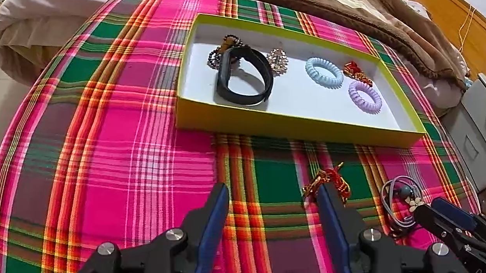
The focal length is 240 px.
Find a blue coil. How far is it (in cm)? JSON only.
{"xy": [324, 72], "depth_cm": 30.7}
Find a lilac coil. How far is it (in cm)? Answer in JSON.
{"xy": [365, 97], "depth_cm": 30.7}
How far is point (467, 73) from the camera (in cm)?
97.2
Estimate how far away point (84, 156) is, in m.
0.14
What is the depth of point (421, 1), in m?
1.31
